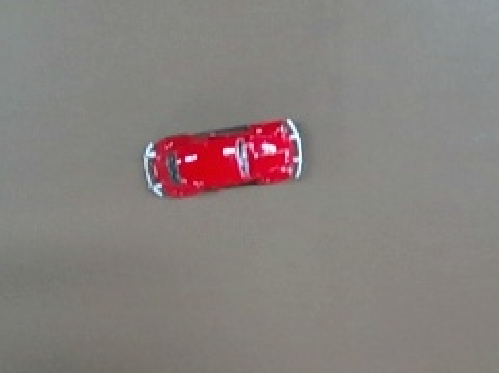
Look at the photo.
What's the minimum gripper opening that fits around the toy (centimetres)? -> 4.2 centimetres
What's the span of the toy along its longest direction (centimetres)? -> 11.8 centimetres
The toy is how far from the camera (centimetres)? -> 54.3 centimetres
